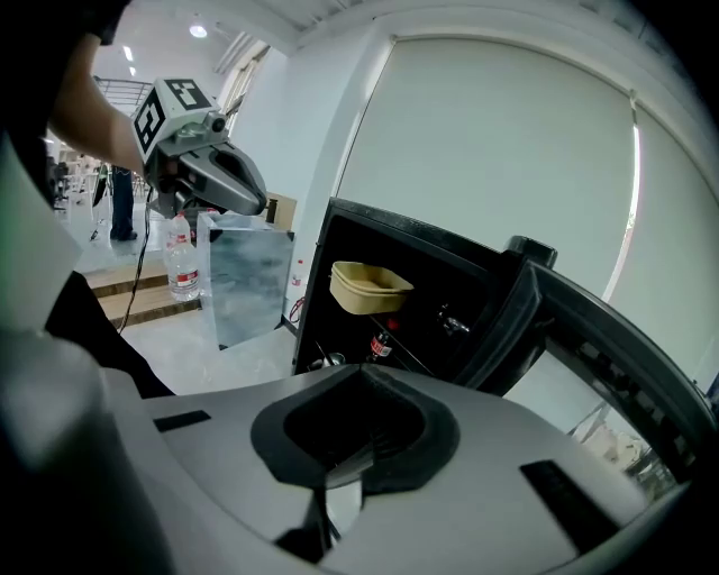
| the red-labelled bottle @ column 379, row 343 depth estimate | 16.2 inches. |
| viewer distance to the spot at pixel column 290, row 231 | 41.0 inches. |
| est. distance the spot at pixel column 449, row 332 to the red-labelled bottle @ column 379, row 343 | 9.1 inches. |
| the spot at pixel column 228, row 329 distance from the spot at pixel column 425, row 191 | 58.7 inches. |
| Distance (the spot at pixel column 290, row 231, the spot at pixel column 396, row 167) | 30.8 inches. |
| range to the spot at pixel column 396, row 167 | 36.2 inches. |
